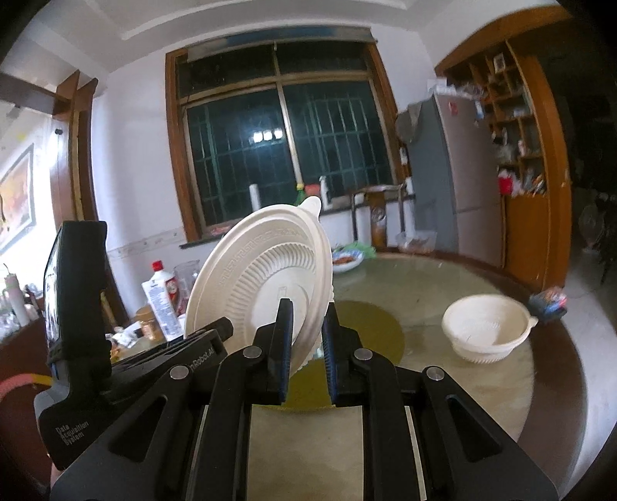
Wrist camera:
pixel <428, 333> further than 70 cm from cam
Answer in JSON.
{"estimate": false}
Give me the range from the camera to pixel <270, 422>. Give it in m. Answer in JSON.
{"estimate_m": 0.274}
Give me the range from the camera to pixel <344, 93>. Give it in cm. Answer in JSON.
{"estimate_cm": 177.0}
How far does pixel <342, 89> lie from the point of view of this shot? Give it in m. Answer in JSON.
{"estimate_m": 1.754}
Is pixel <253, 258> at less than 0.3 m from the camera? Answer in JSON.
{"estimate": true}
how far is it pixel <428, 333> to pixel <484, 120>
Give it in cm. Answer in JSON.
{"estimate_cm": 176.8}
